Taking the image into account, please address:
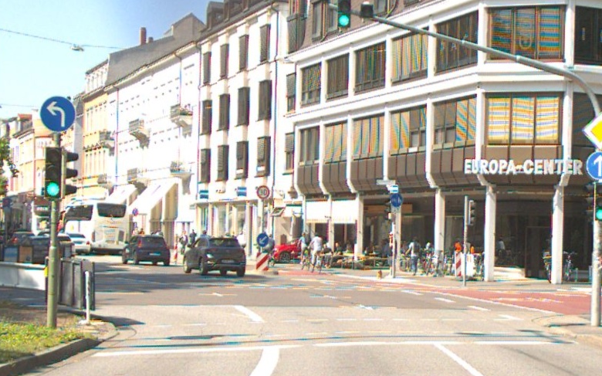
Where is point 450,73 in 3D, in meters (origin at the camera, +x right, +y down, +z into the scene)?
(6.36, -4.64, 53.09)

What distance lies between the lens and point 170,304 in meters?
30.4

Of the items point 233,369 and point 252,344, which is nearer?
point 233,369

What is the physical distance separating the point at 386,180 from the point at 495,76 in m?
6.86

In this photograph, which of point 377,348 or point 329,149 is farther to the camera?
point 329,149

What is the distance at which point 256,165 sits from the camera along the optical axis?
258ft

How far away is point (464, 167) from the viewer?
168 feet

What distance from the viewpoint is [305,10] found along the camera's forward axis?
72.9 metres

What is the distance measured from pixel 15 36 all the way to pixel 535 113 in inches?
1293

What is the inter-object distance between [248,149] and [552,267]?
34668mm

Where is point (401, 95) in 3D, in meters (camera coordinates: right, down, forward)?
(4.61, -4.02, 56.74)

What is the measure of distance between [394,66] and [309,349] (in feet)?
132

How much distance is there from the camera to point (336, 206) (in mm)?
66543

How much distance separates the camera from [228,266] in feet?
163

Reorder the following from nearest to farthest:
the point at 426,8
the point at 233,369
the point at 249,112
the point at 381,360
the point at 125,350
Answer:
1. the point at 233,369
2. the point at 381,360
3. the point at 125,350
4. the point at 426,8
5. the point at 249,112

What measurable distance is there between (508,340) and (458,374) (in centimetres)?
715

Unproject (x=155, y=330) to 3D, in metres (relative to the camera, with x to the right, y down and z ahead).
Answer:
(-2.79, 2.61, 24.25)

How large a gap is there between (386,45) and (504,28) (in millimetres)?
6180

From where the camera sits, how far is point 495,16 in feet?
165

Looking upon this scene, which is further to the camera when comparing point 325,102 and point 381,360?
point 325,102

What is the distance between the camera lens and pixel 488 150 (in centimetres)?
4984

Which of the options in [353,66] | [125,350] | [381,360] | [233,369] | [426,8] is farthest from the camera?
[353,66]

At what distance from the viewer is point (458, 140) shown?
52344 millimetres
